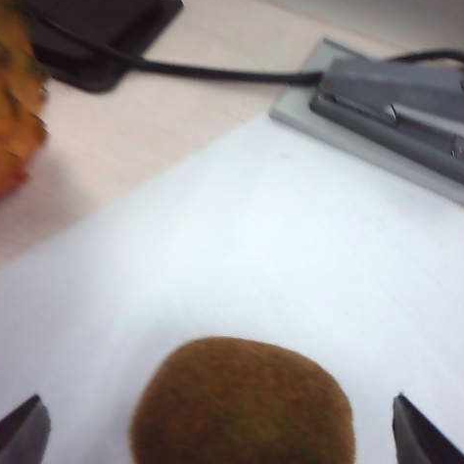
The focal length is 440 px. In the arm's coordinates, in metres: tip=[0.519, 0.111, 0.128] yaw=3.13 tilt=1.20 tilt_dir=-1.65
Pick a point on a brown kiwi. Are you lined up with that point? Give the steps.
Brown kiwi: pixel (243, 406)
Spot straight below the gripper: (208, 432)
Error right in the image ≈ 0.009 m
Error up in the image ≈ 0.007 m
Image right, in the arm's axes = (cos(yaw), sin(yaw)) = (cos(3.13), sin(3.13)) = (-1.000, 0.012)
Image up, in the arm's axes = (-sin(yaw), cos(yaw)) = (-0.012, -1.000)
Move = error right × image right + error up × image up = 0.009 × (-1.000, 0.012) + 0.007 × (-0.012, -1.000) = (-0.009, -0.007) m
New position = tip + move = (0.519, 0.111) + (-0.009, -0.007) = (0.510, 0.104) m
Length of the move = √((-0.009)² + (-0.007)²) = 0.011 m
Lined up (within 0.02 m)? 0.011 < 0.02, so yes
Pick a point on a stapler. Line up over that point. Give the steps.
Stapler: pixel (431, 122)
Spot straight below the gripper: (208, 432)
Error right in the image ≈ 0.111 m
Error up in the image ≈ 0.174 m
Image right, in the arm's axes = (cos(yaw), sin(yaw)) = (cos(3.13), sin(3.13)) = (-1.000, 0.012)
Image up, in the arm's axes = (-sin(yaw), cos(yaw)) = (-0.012, -1.000)
Move = error right × image right + error up × image up = 0.111 × (-1.000, 0.012) + 0.174 × (-0.012, -1.000) = (-0.113, -0.173) m
New position = tip + move = (0.519, 0.111) + (-0.113, -0.173) = (0.406, -0.062) m
Length of the move = √((-0.113)² + (-0.173)²) = 0.207 m
Already lined up (within 0.02 m)? 0.207 ≥ 0.02, so no
